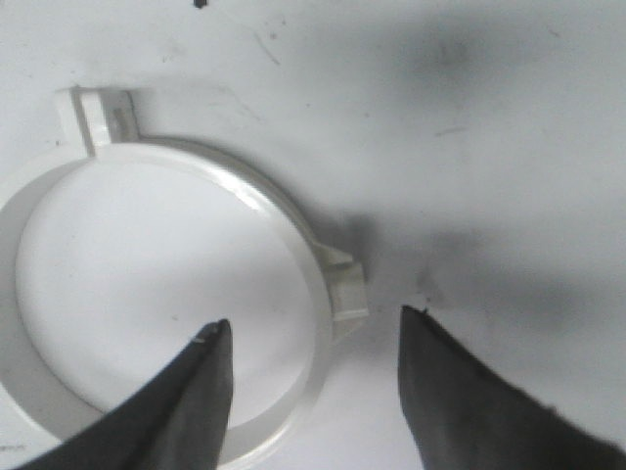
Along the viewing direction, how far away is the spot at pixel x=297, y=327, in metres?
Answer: That's 0.171 m.
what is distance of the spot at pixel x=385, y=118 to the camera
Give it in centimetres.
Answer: Roughly 15.3 cm from the viewpoint.
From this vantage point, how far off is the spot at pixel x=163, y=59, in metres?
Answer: Close to 0.152 m.
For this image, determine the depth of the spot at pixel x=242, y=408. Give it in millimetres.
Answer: Close to 180 mm.
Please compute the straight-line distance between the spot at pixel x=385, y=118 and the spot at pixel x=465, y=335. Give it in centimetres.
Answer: They're about 8.0 cm apart.
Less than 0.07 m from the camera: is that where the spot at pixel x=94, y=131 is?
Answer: Nope.
